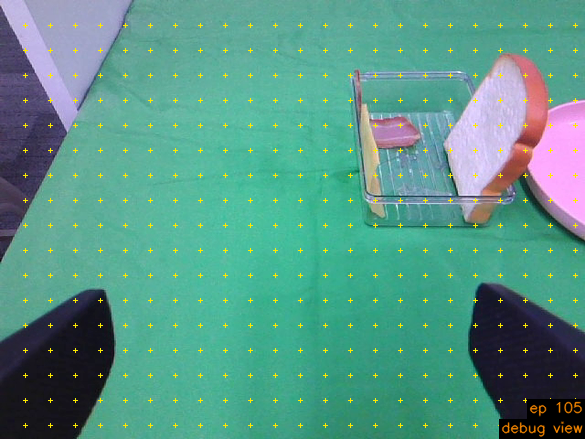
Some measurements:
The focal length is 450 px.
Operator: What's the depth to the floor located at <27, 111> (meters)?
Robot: 1.57 m
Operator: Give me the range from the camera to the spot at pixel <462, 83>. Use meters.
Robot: 0.52 m
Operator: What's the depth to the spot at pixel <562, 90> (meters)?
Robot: 0.57 m
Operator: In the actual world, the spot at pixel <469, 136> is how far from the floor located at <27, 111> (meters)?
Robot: 1.58 m
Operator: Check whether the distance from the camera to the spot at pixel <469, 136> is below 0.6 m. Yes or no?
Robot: Yes
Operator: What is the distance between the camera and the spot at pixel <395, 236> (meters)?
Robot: 0.43 m
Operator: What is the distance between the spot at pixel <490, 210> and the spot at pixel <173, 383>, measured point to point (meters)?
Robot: 0.31 m
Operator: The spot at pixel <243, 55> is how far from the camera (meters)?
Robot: 0.64 m
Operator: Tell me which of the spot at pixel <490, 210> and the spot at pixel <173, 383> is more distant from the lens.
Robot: The spot at pixel <490, 210>
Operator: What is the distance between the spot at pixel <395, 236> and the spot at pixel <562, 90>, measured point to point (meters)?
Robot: 0.33 m
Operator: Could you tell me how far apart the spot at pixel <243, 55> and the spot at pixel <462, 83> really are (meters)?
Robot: 0.30 m
